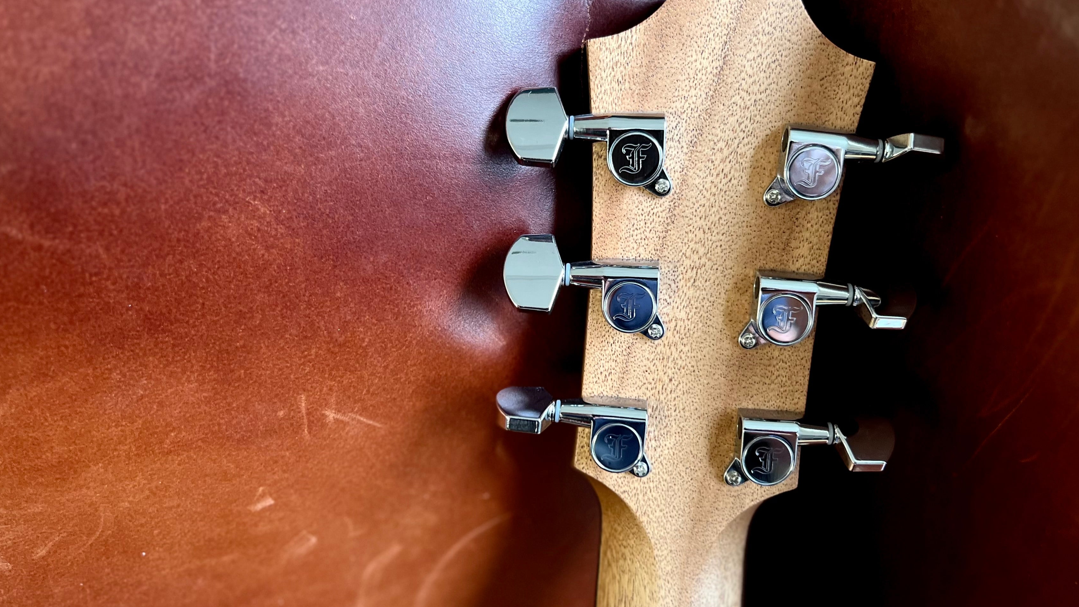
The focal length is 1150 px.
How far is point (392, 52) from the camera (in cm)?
31.9
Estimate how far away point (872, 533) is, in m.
0.356
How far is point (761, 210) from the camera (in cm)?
32.4
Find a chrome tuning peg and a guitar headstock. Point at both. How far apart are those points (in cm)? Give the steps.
Chrome tuning peg: at (831, 155), depth ≈ 31.4 cm
Guitar headstock: at (710, 233), depth ≈ 32.5 cm
Difference in the image plane ≈ 3.7 cm
Depth difference = 32.5 - 31.4 = 1.1 cm
Straight-line distance = sqrt(difference in the image plane^2 + depth difference^2) = sqrt(3.7^2 + 1.1^2) = 3.9 cm
